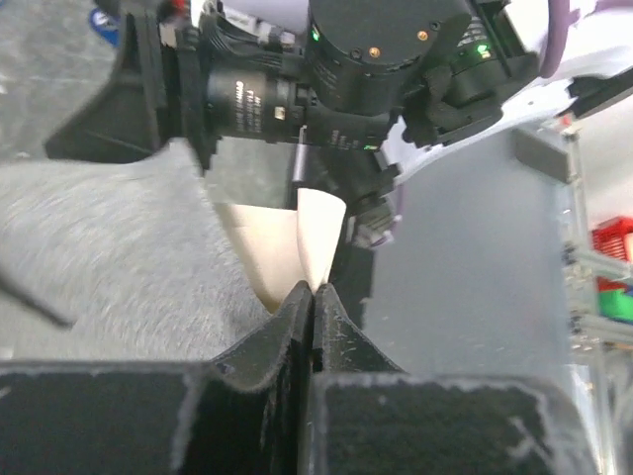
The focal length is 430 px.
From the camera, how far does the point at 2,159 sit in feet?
1.427

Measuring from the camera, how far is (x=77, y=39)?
0.499 meters

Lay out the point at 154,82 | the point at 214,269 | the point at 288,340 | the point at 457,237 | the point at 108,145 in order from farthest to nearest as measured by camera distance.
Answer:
1. the point at 457,237
2. the point at 108,145
3. the point at 154,82
4. the point at 214,269
5. the point at 288,340

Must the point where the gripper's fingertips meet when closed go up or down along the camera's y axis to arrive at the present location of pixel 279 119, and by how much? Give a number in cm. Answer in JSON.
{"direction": "up", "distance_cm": 8.6}

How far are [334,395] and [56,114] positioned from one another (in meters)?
0.537

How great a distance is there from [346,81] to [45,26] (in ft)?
1.536

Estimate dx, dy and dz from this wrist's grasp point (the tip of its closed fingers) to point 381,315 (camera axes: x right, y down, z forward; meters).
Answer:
(0.085, 0.083, 0.405)

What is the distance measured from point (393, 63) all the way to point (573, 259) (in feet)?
2.343

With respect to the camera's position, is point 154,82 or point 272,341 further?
point 154,82

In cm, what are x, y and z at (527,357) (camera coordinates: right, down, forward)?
(32.5, 18.4, 63.9)

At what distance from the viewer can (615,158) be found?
905 millimetres

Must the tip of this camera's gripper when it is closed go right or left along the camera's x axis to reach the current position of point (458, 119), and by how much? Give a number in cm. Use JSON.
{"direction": "right", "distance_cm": 8.5}

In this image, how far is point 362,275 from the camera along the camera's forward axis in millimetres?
559

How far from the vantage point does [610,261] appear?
2.462 ft

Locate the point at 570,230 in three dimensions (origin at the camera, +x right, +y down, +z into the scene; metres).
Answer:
(0.470, -0.014, 0.768)

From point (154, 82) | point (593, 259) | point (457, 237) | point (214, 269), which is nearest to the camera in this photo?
point (214, 269)

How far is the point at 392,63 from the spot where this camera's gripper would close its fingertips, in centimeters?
9.6

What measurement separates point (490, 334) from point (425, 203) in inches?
8.56

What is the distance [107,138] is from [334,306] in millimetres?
202

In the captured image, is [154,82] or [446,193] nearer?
[154,82]

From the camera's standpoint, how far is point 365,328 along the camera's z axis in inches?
21.26

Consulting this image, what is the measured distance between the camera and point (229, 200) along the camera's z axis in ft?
1.704

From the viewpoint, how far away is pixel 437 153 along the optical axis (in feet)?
1.407

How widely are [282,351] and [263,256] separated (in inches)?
3.33

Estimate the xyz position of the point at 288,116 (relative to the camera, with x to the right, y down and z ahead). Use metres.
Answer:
(-0.016, -0.069, 0.244)

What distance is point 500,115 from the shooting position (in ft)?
0.862

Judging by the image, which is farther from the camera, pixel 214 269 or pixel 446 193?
pixel 446 193
